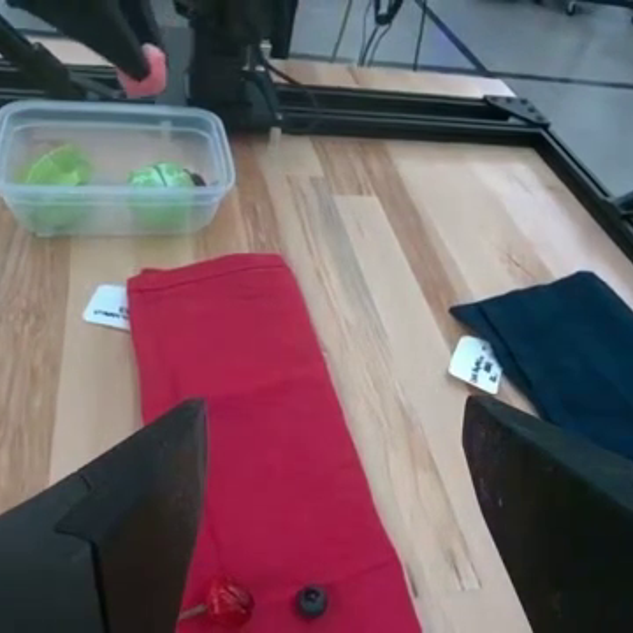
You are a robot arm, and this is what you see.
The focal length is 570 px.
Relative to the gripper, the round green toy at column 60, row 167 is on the left.
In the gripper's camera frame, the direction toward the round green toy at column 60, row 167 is up.
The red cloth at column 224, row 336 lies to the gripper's left.
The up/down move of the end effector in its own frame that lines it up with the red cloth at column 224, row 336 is 85 mm down.
